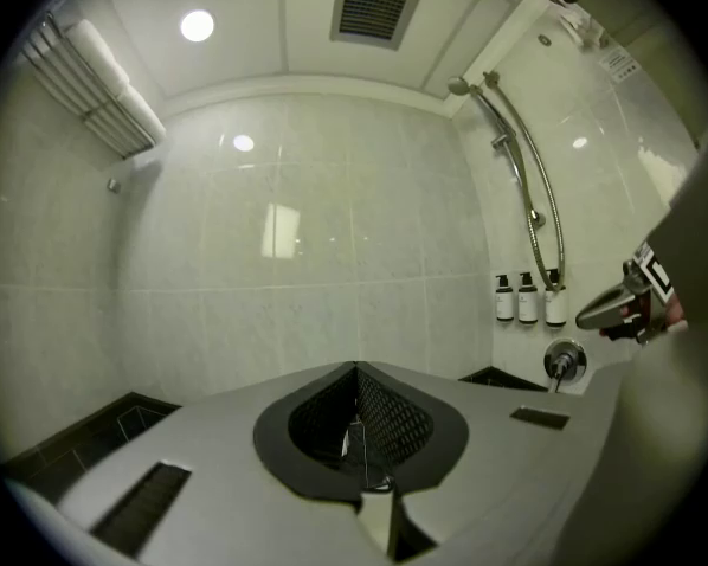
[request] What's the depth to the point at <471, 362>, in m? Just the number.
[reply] 0.608
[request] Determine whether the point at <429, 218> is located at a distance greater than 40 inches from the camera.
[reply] Nope.
